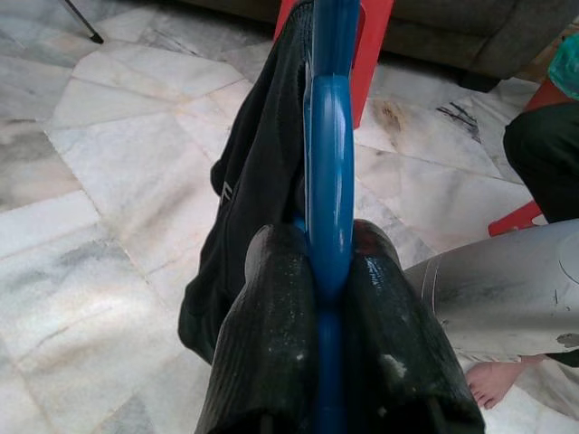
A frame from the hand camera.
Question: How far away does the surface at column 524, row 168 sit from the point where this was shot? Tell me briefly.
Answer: 653 mm from the camera.

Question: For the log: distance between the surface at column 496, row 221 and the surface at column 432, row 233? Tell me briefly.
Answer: That's roughly 216 mm.

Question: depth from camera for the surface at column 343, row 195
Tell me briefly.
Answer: Approximately 73 mm.

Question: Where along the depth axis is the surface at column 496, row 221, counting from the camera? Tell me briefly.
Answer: Somewhere near 1073 mm.

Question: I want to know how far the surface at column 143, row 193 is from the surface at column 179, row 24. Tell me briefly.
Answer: About 768 mm.

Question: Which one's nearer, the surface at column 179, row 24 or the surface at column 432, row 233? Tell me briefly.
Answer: The nearer one is the surface at column 432, row 233.

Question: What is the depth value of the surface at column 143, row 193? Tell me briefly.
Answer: The depth is 928 mm.

